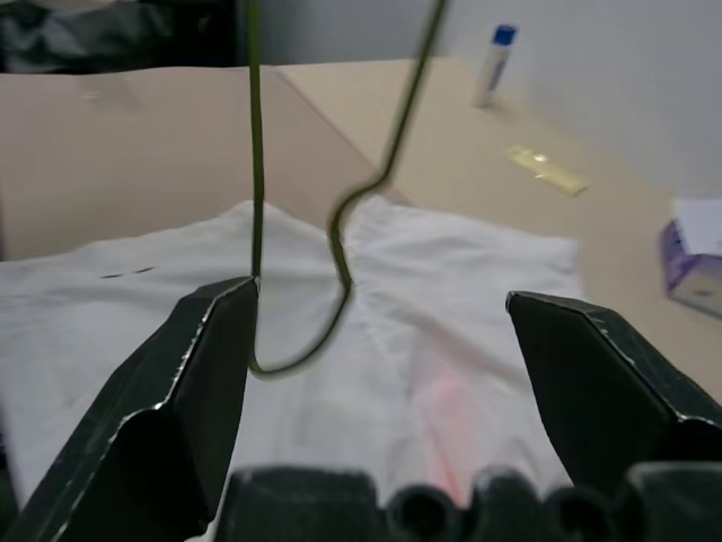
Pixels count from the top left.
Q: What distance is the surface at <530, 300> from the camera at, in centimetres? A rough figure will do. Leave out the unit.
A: 10
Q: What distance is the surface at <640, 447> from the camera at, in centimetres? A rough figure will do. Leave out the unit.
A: 6
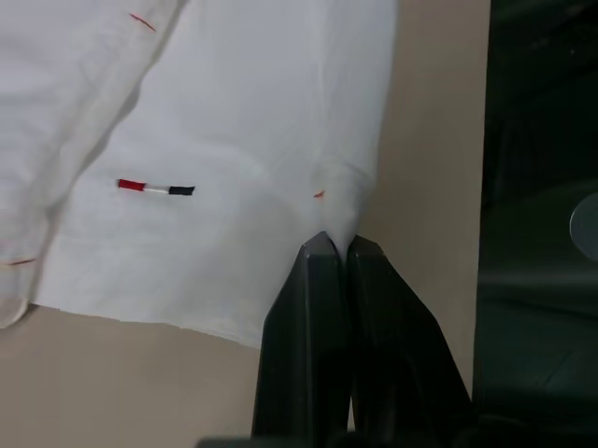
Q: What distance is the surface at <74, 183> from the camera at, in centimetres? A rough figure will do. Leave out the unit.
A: 15
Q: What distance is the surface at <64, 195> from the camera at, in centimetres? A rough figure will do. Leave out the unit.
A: 15
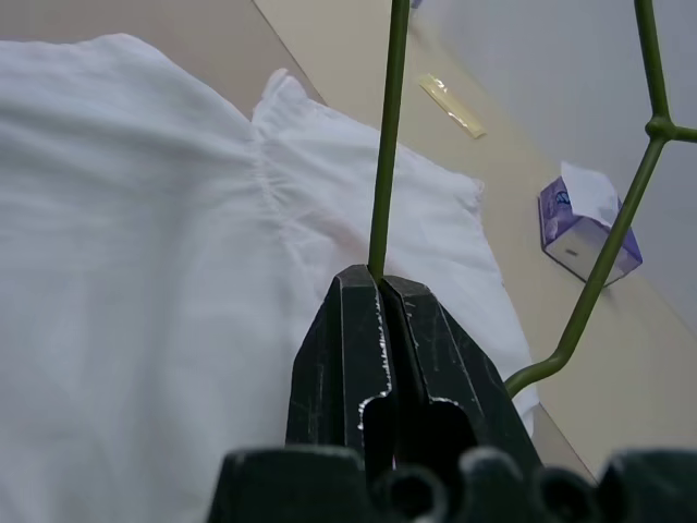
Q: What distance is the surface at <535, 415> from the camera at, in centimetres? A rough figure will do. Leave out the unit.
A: 33
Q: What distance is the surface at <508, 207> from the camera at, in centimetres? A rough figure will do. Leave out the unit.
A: 53
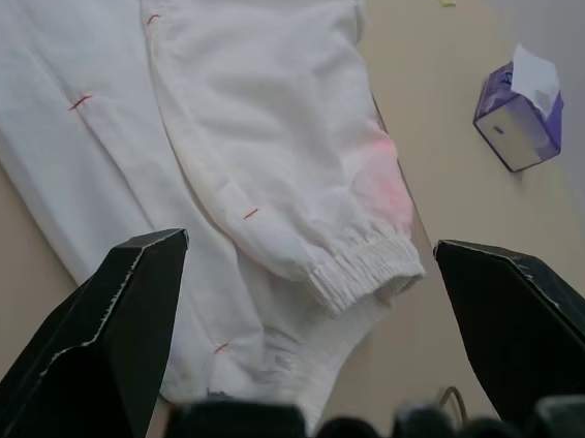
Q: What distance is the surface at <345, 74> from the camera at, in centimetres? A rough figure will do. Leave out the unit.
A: 29
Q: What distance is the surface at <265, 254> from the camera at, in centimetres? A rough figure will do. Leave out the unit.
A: 19
